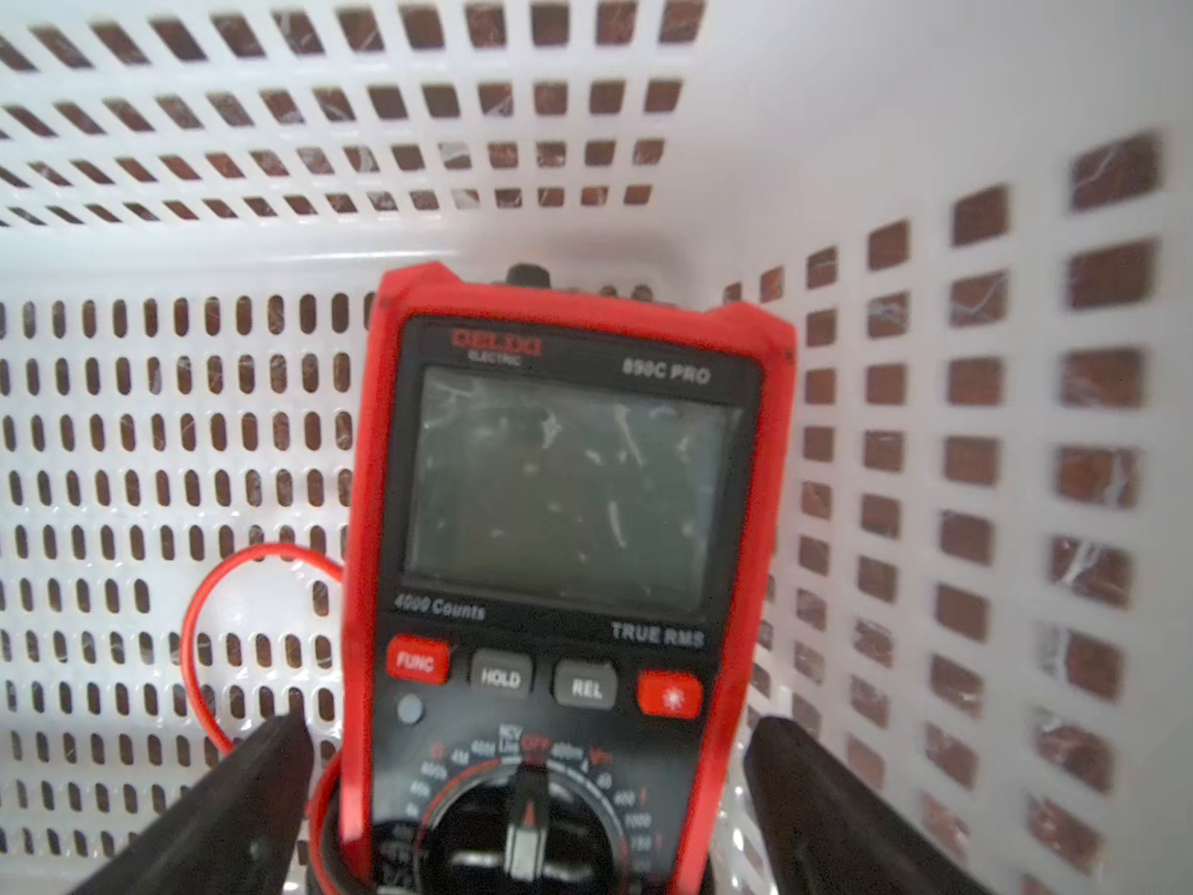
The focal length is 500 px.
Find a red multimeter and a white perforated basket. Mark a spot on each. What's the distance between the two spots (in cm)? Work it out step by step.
Red multimeter: at (574, 430), depth ≈ 9.2 cm
White perforated basket: at (132, 194), depth ≈ 12.0 cm
Difference across the image ≈ 11.6 cm
Depth difference = 12.0 − 9.2 = 2.8 cm
Distance = √(difference across the image² + depth difference²) = √(11.6² + 2.8²) = 11.9 cm
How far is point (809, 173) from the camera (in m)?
0.092
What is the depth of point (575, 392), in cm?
9.2
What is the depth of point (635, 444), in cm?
9.2
